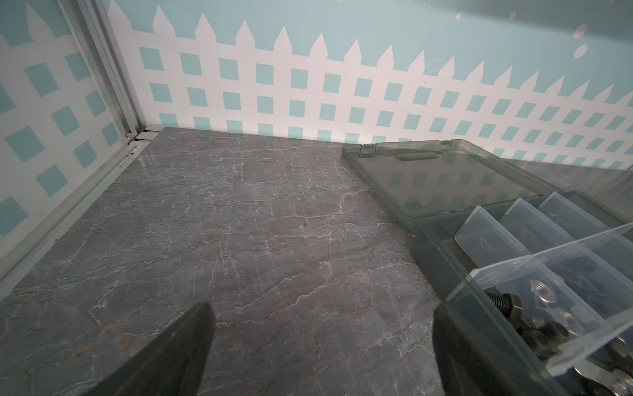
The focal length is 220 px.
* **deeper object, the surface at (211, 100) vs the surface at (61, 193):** The surface at (211, 100).
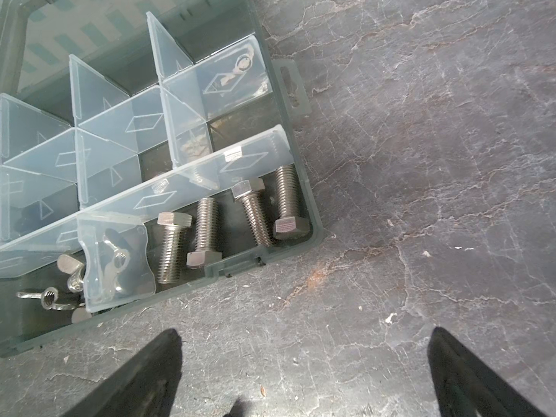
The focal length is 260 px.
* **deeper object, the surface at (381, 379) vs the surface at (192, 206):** The surface at (192, 206).
